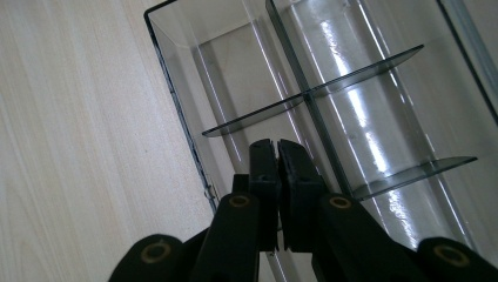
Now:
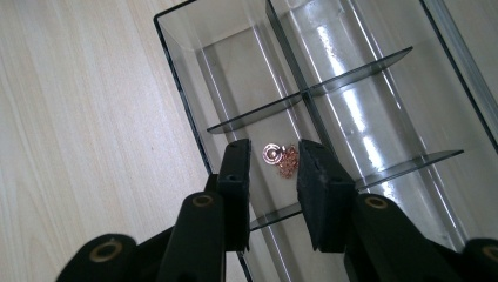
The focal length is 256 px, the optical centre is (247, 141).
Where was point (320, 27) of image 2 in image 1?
[323, 23]
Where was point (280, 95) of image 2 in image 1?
[280, 96]
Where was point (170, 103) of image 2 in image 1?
[165, 104]
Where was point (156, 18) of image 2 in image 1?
[147, 13]
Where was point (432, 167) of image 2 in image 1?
[443, 175]
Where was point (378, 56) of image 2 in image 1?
[386, 55]
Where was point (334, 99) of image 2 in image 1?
[337, 100]
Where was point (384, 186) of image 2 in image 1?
[391, 193]
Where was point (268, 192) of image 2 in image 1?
hidden
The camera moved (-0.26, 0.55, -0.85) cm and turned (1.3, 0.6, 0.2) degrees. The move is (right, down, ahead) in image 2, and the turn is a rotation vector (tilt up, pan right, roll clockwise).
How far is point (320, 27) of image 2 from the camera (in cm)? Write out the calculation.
Same point in image 1: (323, 23)
Lens distortion: small
Without the rotation = (323, 23) rotated by (-1.3, -0.6, -0.2) degrees = (319, 30)
Parallax in y = 30 - 27 = 3 px, too small to triangulate
Estimated depth ≈ 16.2 cm
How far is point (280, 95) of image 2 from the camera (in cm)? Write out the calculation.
Same point in image 1: (280, 96)
Lens distortion: small
Without the rotation = (280, 96) rotated by (-1.3, -0.6, -0.2) degrees = (277, 102)
Parallax in y = 102 - 95 = 7 px, too small to triangulate
Estimated depth ≈ 16.2 cm
